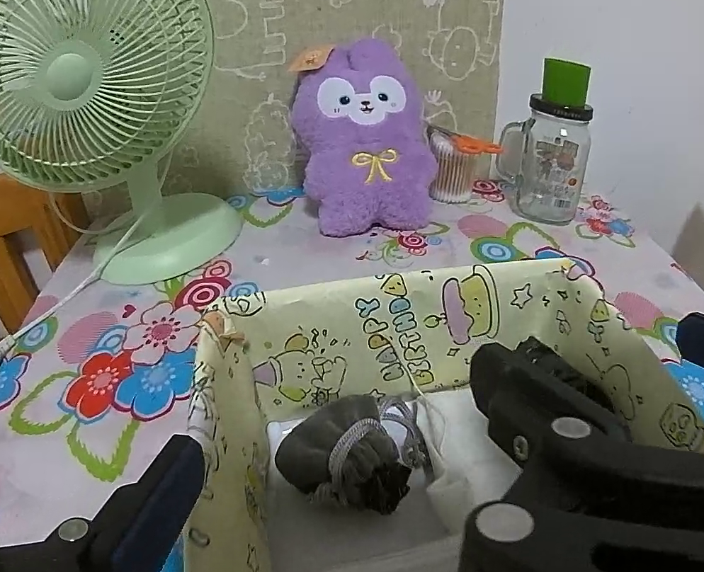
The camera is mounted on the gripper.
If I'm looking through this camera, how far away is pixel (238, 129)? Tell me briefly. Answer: 49.9 cm or so.
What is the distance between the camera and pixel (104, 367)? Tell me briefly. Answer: It's about 29.6 cm away.
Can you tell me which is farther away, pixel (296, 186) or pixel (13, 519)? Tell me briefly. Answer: Looks like pixel (296, 186).
